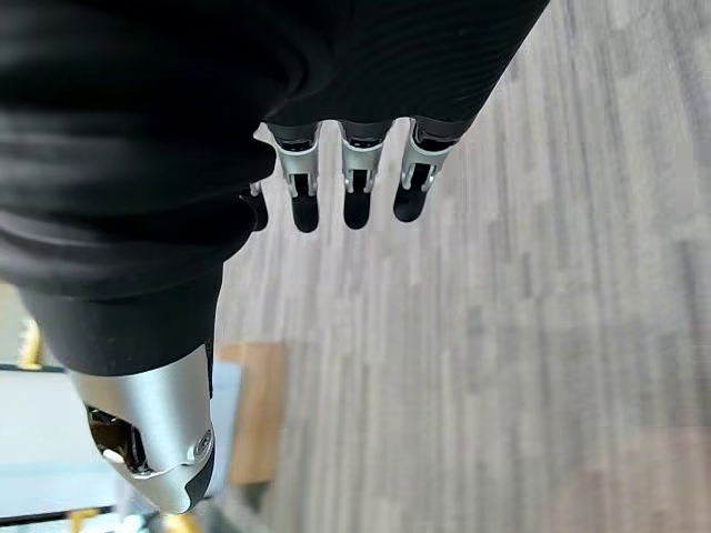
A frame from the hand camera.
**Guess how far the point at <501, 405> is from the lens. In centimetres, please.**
52.1 cm

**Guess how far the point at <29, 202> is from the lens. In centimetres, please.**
4.7 cm

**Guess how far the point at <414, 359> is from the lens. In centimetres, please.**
66.6 cm

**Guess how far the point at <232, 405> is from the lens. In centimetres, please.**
96.1 cm

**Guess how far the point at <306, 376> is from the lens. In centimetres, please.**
94.3 cm

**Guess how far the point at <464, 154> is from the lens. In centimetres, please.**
63.6 cm

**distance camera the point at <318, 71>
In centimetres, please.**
6.5 cm

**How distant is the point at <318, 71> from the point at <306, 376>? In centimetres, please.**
92.9 cm

